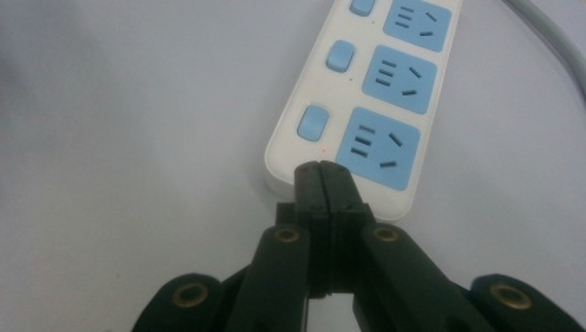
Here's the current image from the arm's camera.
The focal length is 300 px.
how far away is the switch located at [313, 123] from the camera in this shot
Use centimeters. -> 14.4 centimeters from the camera.
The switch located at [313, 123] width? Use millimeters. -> About 12 millimeters across.
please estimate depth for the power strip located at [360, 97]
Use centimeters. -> Roughly 15.1 centimeters.
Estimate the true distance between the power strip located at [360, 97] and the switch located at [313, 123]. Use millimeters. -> Somewhere around 29 millimeters.
